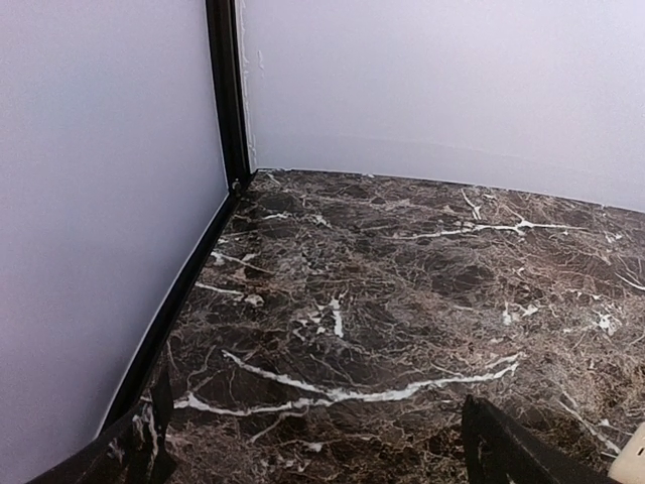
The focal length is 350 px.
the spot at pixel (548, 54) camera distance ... 33.8 centimeters
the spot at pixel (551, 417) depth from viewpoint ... 18.7 centimeters
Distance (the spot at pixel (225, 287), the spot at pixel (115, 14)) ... 25.8 centimeters
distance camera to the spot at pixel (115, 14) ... 20.8 centimeters
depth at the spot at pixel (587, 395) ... 19.4 centimeters
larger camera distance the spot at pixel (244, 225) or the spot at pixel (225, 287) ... The spot at pixel (244, 225)
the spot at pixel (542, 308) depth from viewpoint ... 26.8 centimeters
